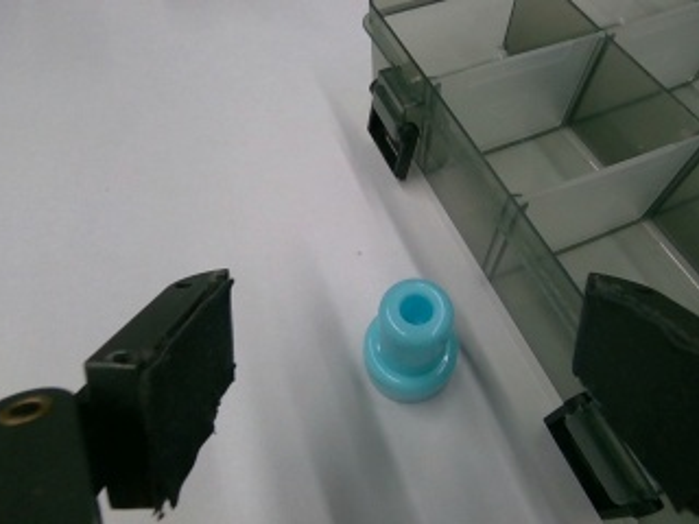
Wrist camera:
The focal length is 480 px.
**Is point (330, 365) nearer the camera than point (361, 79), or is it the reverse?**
point (330, 365)

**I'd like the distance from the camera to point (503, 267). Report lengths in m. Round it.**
0.14 m

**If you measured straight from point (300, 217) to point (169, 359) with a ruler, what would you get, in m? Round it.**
0.11 m

